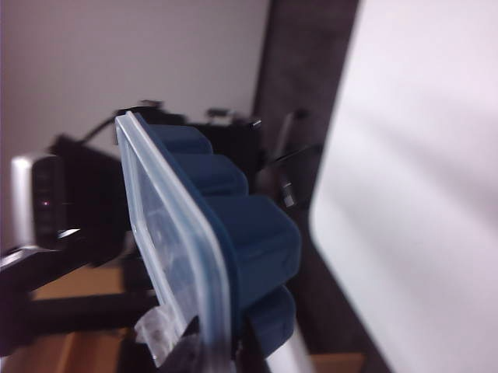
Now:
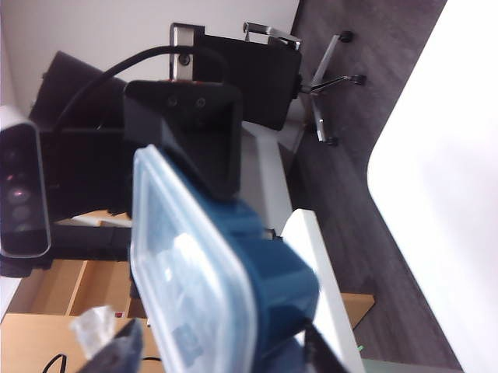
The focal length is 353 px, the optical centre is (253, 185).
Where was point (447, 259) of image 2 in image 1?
[370, 286]
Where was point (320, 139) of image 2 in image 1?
[291, 204]
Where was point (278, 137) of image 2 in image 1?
hidden
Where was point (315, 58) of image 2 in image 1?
[276, 134]
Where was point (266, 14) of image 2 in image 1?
[228, 99]
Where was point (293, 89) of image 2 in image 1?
[258, 162]
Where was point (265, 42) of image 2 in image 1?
[228, 123]
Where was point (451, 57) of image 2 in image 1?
[351, 129]
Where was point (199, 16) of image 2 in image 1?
[168, 106]
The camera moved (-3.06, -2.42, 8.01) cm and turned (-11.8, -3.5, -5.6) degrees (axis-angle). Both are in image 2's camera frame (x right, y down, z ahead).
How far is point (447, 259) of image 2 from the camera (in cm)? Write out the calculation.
Match in image 1: (370, 286)
Lens distortion: small
Corrected for the turn = (370, 286) rotated by (11.8, 3.5, 5.6) degrees = (382, 224)
Disparity in x = 382 - 447 = -65 px
Pixels from centre = 382 - 253 = 129 px
Depth = (focal length * move right - pixels from centre * move ahead) / disparity = (353 * (-3.06) - 129 * 8.01) / (-65) = (-1080.18 - 1033.29) / (-65) = -2113.47 / (-65) = 32.5 cm
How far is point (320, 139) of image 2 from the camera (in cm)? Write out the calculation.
Match in image 1: (291, 204)
Lens distortion: small
Corrected for the turn = (291, 204) rotated by (11.8, 3.5, 5.6) degrees = (315, 136)
Disparity in x = 315 - 320 = -5 px, too small to triangulate
Depth ≈ 212.3 cm
